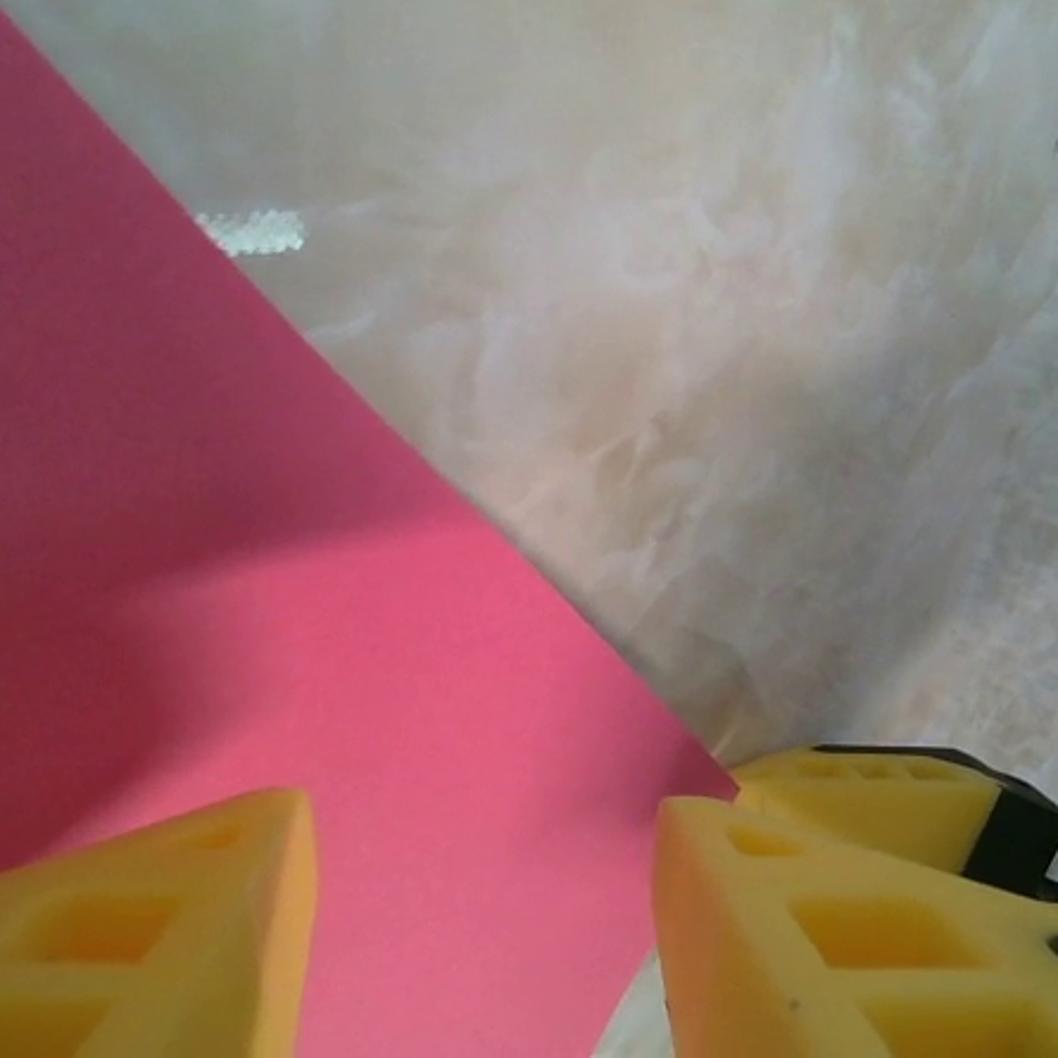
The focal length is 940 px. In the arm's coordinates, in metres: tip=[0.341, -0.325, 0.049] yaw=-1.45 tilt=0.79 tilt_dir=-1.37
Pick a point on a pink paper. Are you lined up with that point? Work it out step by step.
Pink paper: pixel (91, 569)
Where the gripper would land if it went straight down: (296, 700)
Error right in the image ≈ -0.021 m
Error up in the image ≈ 0.026 m
Image right, in the arm's axes = (cos(yaw), sin(yaw)) = (cos(-1.45), sin(-1.45)) = (0.121, -0.993)
Image up, in the arm's axes = (-sin(yaw), cos(yaw)) = (0.993, 0.121)
Move = error right × image right + error up × image up = -0.021 × (0.121, -0.993) + 0.026 × (0.993, 0.121) = (0.023, 0.024) m
Target = tip + move = (0.341, -0.325) + (0.023, 0.024) = (0.364, -0.301) m
Length of the move = √(0.023² + 0.024²) = 0.033 m
Lined up (within 0.02 m)? 0.033 ≥ 0.02, so no
